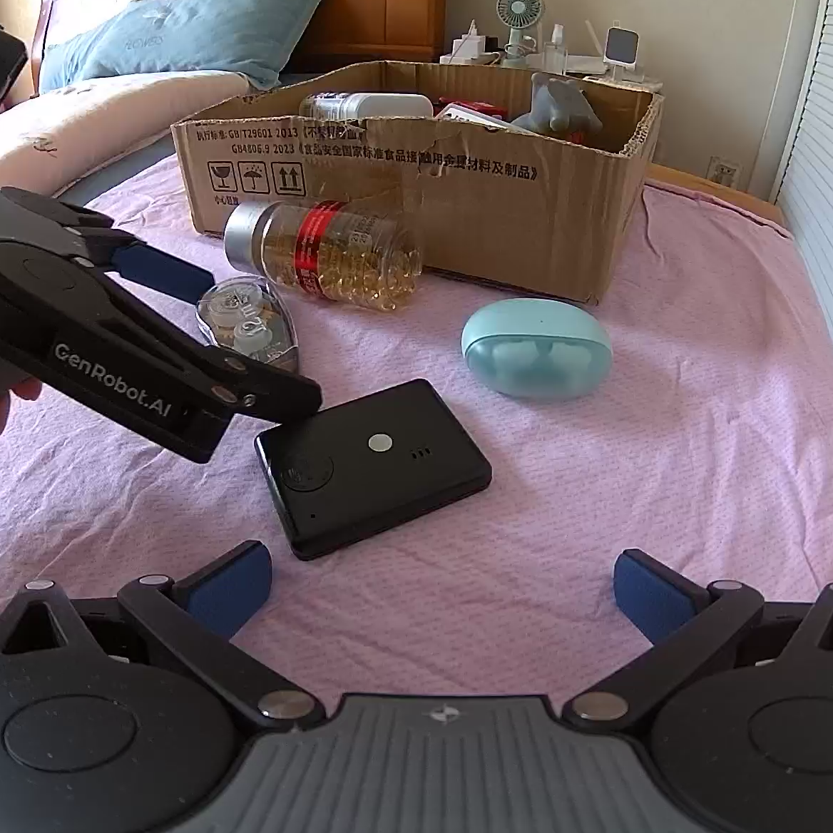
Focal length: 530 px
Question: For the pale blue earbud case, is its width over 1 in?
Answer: yep

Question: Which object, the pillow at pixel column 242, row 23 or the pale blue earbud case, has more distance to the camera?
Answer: Of the pillow at pixel column 242, row 23 and the pale blue earbud case, the more remote from the camera is the pillow.

